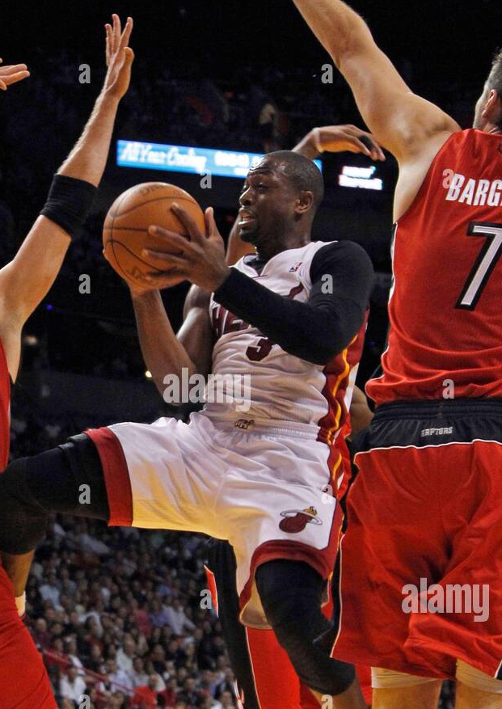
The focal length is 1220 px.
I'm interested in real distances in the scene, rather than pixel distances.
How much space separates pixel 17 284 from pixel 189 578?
14.7 meters

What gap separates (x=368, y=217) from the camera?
874 inches

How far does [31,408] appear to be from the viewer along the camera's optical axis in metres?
22.1

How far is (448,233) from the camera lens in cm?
355

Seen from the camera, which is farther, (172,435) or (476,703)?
(172,435)

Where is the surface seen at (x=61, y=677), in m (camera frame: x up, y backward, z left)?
(-3.62, -13.49, 2.13)

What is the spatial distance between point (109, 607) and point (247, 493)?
1265 cm

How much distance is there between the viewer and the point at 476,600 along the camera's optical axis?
3.16 meters

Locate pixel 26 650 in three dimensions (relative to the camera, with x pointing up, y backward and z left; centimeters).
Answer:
(-104, -425, 79)

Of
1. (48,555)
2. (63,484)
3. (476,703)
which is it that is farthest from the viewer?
(48,555)

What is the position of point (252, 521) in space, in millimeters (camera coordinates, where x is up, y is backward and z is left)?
(-591, -4307, -6)

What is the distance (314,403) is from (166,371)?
1.91ft

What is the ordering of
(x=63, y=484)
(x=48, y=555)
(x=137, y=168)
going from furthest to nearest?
(x=137, y=168) > (x=48, y=555) > (x=63, y=484)

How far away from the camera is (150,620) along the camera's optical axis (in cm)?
1689

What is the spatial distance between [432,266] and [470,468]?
2.03 feet

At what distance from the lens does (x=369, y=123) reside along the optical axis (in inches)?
149

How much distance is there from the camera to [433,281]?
3.54 m

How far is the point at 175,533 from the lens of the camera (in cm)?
2064

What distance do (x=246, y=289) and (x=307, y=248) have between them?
3.75 ft

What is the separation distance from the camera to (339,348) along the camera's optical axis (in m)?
3.92

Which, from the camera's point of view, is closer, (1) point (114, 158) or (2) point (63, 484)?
(2) point (63, 484)

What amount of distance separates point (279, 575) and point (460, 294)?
4.03 ft

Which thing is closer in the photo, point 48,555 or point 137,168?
point 48,555
